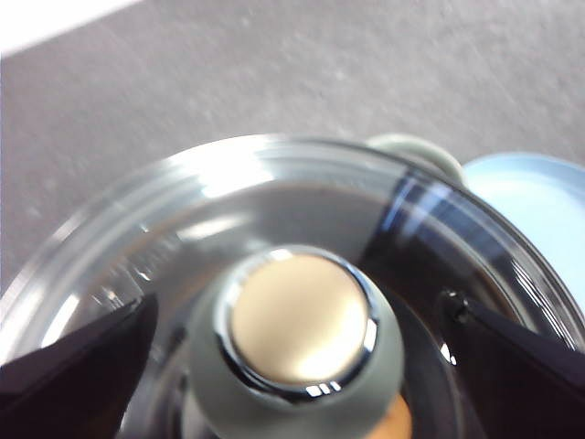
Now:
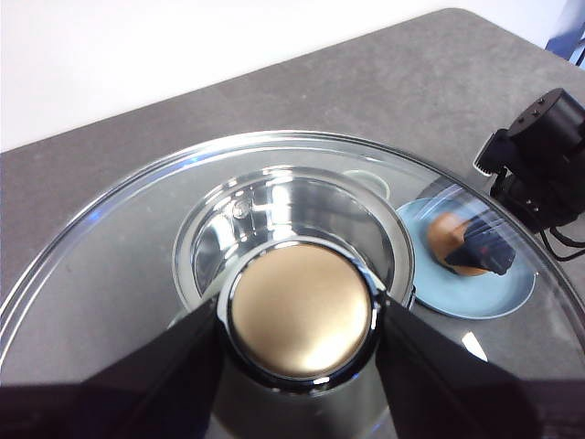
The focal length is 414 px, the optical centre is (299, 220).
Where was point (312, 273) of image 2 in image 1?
moved
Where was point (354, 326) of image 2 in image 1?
moved
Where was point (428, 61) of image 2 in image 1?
out of view
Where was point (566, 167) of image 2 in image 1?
out of view
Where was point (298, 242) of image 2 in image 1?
moved
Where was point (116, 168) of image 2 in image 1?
out of view
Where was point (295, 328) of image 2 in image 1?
moved
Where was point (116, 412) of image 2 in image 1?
on the gripper
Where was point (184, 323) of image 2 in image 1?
on the gripper
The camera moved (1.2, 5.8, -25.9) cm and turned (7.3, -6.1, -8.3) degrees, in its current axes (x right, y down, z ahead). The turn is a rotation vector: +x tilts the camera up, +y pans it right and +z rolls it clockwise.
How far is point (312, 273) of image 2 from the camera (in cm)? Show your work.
Match in image 1: it moved, so can't triangulate
Depth by eye ≈ 10.8 cm
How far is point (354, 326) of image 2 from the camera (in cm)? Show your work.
Match in image 1: it moved, so can't triangulate
Depth by eye ≈ 10.1 cm
